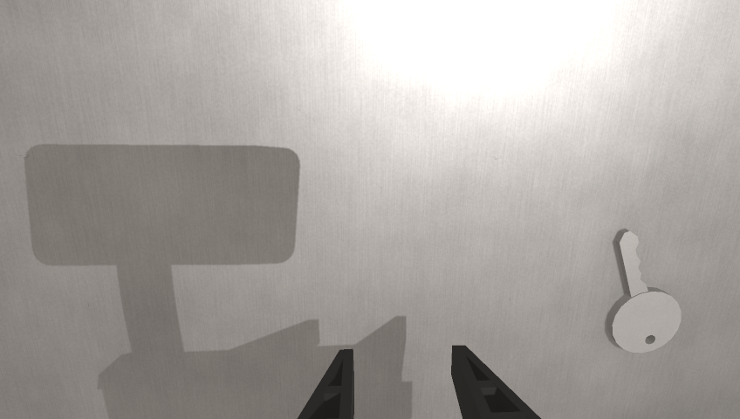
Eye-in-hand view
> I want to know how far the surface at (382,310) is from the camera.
16.8 cm
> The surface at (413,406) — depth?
18.2 cm
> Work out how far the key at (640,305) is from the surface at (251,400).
15.3 cm
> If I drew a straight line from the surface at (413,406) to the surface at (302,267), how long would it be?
7.5 cm
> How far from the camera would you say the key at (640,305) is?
16.9 cm
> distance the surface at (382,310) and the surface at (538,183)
7.2 cm
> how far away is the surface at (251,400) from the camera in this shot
17.7 cm
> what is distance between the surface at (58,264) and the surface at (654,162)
20.8 cm
